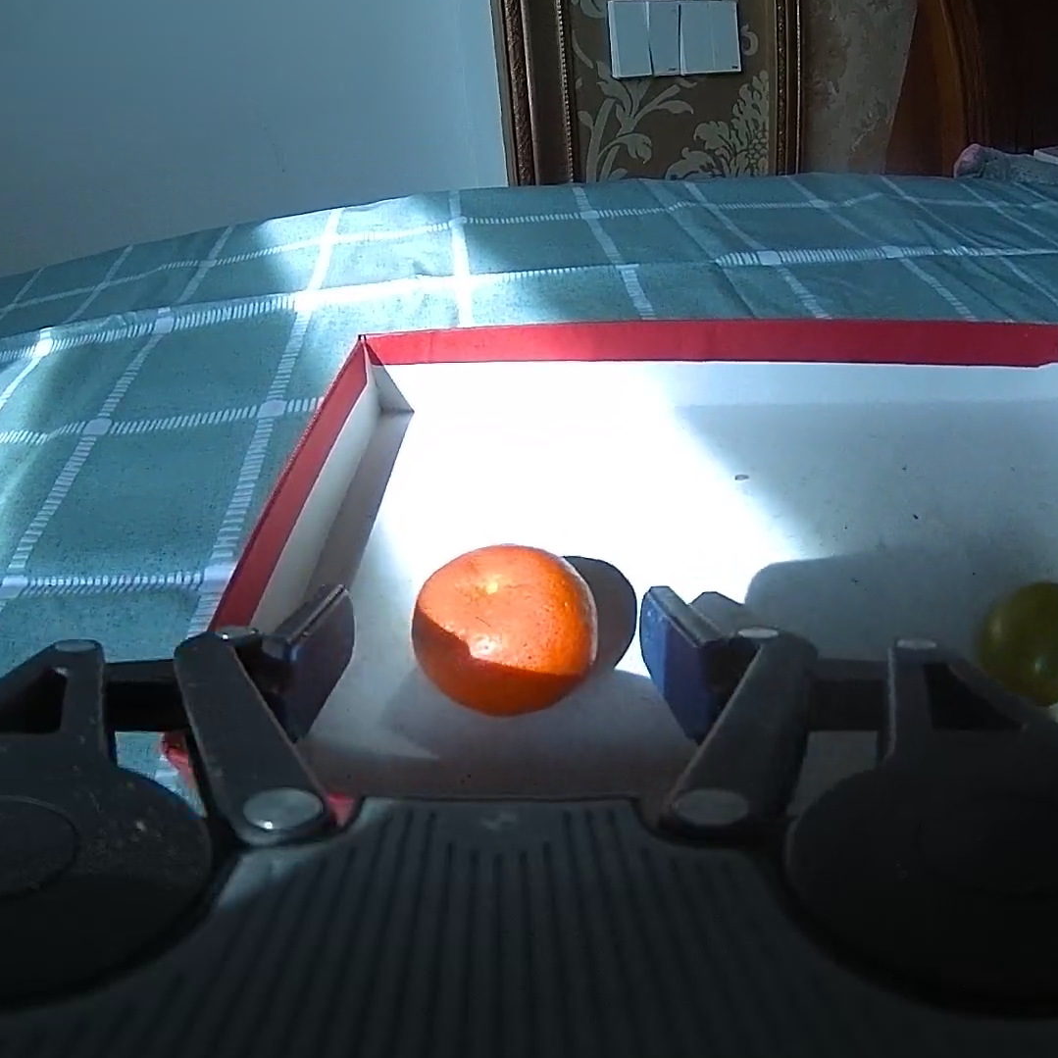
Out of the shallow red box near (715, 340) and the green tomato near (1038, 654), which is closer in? The green tomato, it seems.
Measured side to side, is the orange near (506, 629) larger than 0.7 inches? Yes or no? Yes
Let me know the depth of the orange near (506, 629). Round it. Roughly 6 inches from the viewpoint.
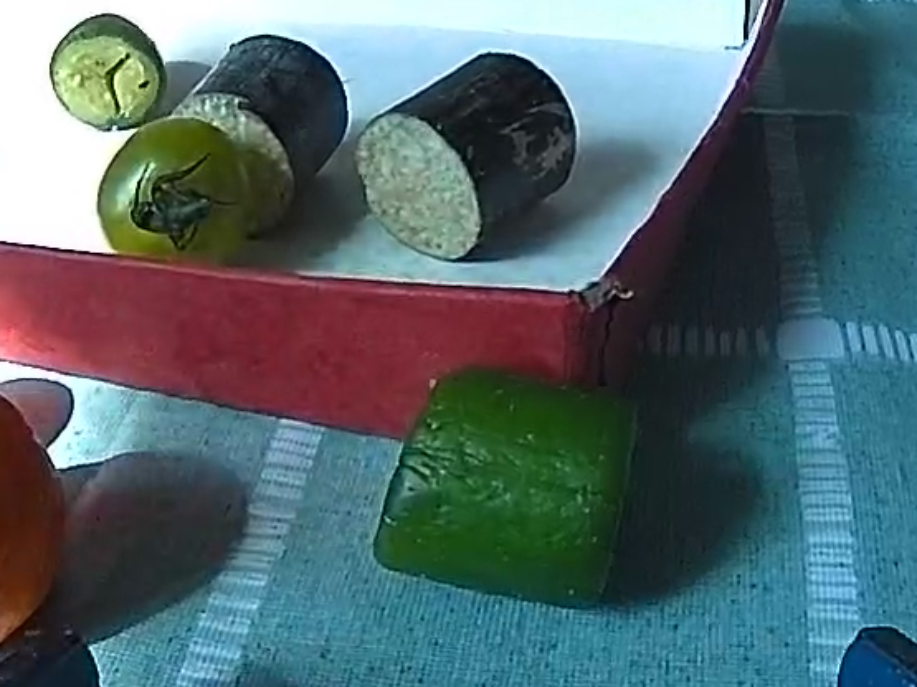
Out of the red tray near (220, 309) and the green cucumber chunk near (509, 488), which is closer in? The green cucumber chunk, it seems.
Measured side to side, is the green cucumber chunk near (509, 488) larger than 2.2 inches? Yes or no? No
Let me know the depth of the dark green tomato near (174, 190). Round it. Roughly 9 inches from the viewpoint.
